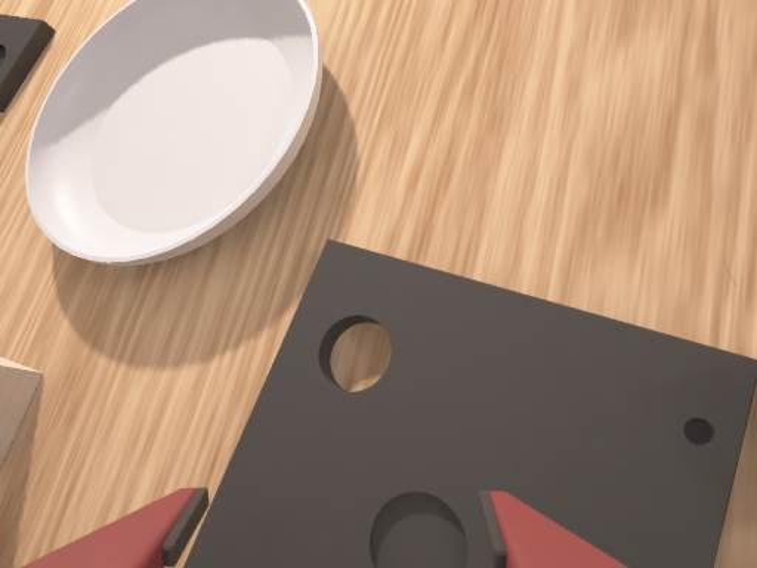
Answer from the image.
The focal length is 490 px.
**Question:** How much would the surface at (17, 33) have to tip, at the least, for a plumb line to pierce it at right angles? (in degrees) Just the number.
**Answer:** 0

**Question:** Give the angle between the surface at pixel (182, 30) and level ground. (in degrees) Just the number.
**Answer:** 22

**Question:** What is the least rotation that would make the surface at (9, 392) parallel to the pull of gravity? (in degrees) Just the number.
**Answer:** 0

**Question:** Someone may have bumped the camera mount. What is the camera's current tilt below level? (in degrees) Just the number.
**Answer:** 64

